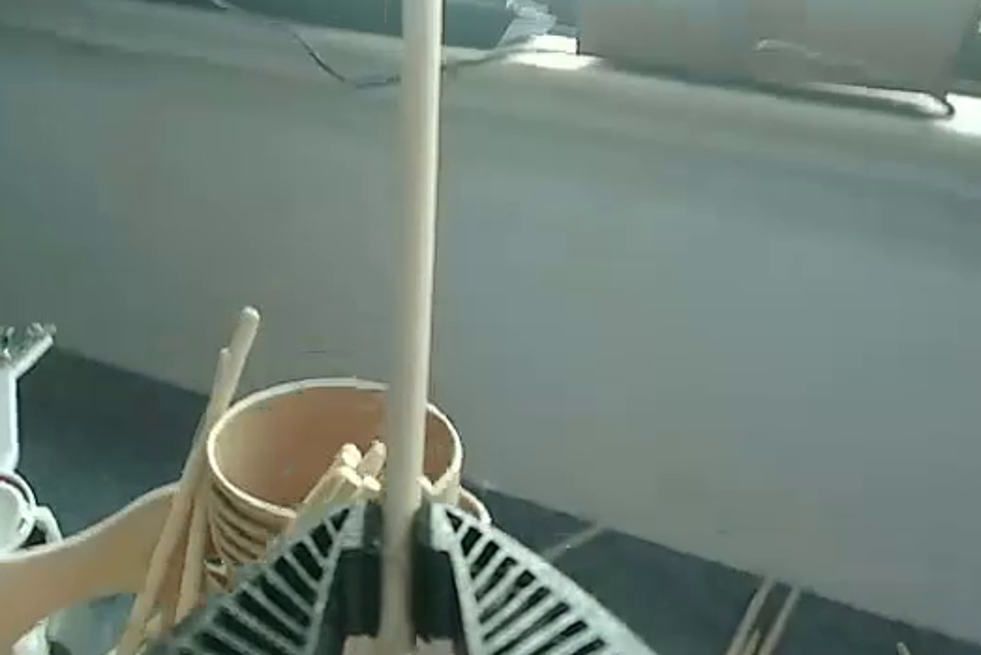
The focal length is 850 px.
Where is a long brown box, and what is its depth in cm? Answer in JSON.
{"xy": [775, 19], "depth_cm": 42.5}
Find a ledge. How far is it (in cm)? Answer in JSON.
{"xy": [895, 122], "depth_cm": 41.0}
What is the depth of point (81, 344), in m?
0.765
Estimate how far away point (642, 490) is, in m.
0.570
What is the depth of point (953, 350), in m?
0.461
